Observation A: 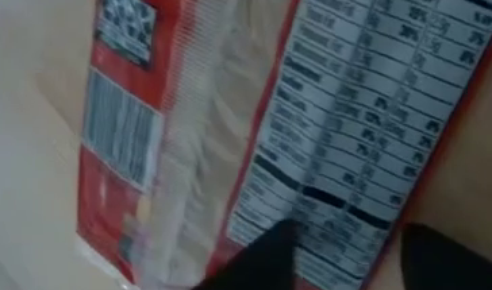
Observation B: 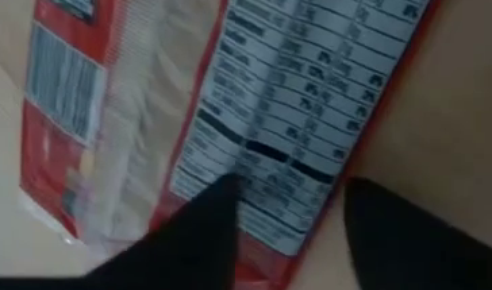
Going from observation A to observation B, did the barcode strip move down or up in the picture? up
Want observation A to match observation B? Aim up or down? down
